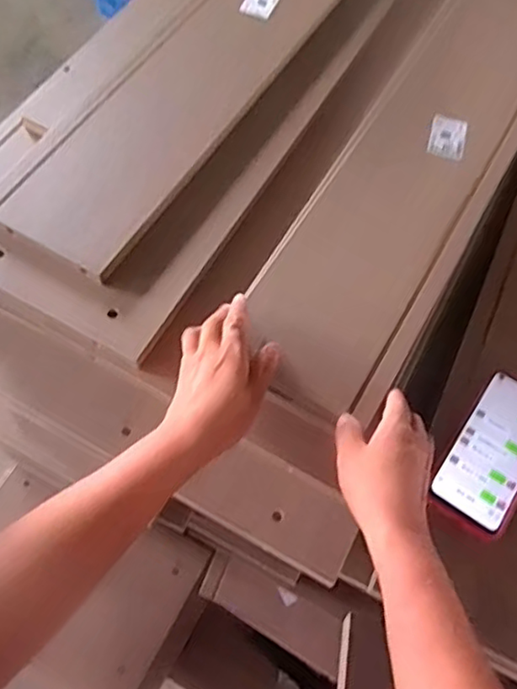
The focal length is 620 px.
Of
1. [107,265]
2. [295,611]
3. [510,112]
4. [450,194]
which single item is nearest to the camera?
[107,265]

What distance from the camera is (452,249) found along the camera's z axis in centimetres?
66.7

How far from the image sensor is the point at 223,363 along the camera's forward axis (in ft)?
1.68

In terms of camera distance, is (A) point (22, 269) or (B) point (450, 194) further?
(B) point (450, 194)

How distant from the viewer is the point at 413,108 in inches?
30.20

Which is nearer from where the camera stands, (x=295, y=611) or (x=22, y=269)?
(x=22, y=269)

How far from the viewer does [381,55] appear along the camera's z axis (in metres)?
0.82

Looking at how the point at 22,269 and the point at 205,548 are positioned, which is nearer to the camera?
the point at 22,269

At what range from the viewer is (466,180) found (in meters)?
0.71

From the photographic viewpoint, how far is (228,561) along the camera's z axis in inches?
35.56

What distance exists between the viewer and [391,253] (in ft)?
2.10

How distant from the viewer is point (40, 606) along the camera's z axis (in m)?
0.41

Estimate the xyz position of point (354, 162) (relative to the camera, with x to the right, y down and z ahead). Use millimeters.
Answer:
(108, -205, 701)

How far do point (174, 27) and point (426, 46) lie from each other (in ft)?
1.10

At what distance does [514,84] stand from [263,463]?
1.889ft

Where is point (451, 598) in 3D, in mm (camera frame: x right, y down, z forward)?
(130, 171, 421)

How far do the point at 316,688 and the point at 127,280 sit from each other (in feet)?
2.12

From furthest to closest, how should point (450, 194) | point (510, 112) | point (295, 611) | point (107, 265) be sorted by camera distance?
point (295, 611) > point (510, 112) > point (450, 194) > point (107, 265)

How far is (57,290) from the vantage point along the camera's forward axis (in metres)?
0.62

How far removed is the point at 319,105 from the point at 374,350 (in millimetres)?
343

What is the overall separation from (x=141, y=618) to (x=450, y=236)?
0.65 metres

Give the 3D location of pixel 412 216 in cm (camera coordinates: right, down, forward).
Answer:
(16.4, -13.8, 66.9)

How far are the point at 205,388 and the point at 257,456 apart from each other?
195 mm
